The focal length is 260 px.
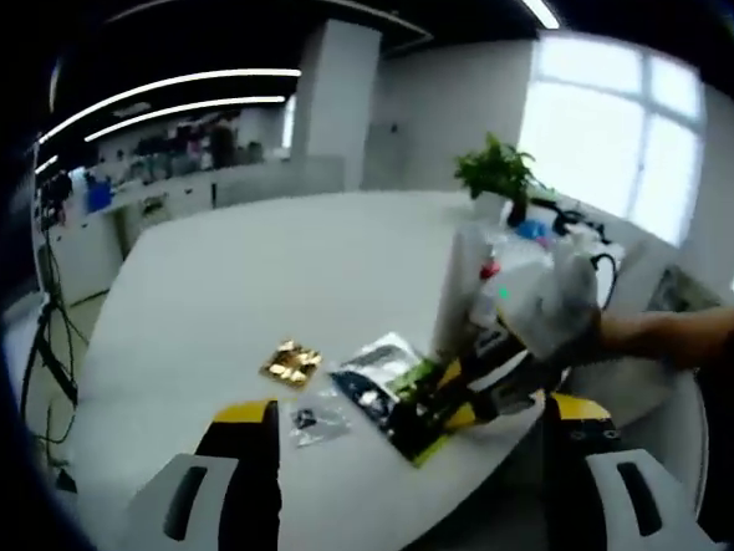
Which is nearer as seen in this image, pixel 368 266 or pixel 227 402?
pixel 227 402

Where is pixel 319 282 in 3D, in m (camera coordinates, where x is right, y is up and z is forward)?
(-0.088, -0.013, 0.481)

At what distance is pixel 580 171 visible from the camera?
1523 mm

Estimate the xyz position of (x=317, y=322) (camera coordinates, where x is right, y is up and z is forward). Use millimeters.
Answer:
(-73, -68, 380)

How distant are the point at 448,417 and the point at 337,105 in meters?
2.90

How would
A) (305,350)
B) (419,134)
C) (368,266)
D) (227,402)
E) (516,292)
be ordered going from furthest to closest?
1. (419,134)
2. (368,266)
3. (305,350)
4. (227,402)
5. (516,292)

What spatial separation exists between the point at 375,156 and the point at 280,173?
7.734 feet

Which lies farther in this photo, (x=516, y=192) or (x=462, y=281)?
(x=516, y=192)

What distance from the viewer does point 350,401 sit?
0.26 meters

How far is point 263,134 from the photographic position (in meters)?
3.89

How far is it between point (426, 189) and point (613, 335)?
2983 mm

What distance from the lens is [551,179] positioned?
69.23 inches

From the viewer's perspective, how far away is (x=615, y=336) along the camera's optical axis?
5.50 inches

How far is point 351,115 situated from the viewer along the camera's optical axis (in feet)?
8.16

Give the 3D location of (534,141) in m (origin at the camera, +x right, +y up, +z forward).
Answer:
(1.435, 1.238, 1.784)

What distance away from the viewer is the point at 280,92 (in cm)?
388.6

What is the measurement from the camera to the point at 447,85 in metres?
2.27

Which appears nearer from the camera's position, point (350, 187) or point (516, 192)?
point (516, 192)

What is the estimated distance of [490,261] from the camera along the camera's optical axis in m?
0.28

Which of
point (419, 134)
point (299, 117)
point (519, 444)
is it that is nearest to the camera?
point (519, 444)

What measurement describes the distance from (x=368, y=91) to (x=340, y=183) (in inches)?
53.51

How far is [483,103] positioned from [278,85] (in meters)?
3.74

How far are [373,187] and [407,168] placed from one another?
632 millimetres
